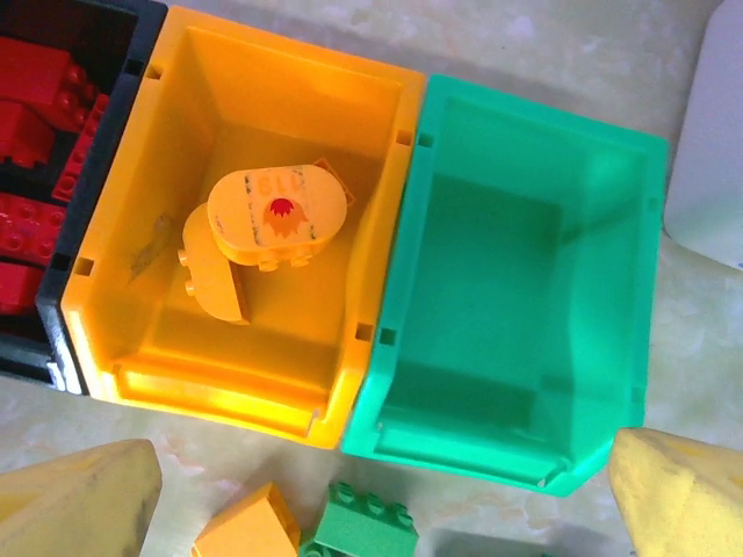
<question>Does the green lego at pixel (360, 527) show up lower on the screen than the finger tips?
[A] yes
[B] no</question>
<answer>A</answer>
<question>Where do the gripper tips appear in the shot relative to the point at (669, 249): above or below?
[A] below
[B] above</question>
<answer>A</answer>
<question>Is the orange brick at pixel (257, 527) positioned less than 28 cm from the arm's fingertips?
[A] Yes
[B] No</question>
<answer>A</answer>
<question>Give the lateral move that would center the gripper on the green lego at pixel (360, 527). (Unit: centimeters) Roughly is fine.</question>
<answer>Left 1 cm.</answer>
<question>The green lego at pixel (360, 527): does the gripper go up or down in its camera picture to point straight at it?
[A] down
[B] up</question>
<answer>A</answer>
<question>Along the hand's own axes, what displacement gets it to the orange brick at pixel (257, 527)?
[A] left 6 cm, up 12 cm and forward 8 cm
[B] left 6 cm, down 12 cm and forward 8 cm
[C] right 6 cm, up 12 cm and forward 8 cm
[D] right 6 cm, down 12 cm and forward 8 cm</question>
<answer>B</answer>
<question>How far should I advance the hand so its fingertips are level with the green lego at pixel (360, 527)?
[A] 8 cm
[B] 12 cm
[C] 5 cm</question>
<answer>A</answer>
